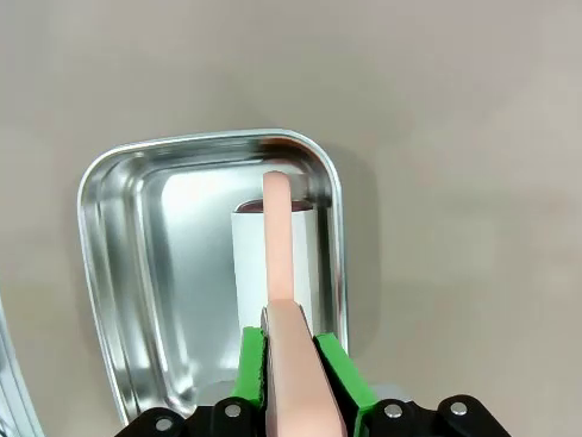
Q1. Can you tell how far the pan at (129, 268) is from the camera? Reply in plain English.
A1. The depth is 241 millimeters.

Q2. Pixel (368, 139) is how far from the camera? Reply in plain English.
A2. About 243 millimeters.

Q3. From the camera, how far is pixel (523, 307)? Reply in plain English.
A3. Maybe 252 millimeters.

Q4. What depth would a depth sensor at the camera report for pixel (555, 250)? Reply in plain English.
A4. 247 millimeters or so.

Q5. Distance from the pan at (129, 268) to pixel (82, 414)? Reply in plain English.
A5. They're about 137 millimeters apart.

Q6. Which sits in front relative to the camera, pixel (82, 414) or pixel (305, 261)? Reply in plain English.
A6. It looks like pixel (305, 261) is nearer.

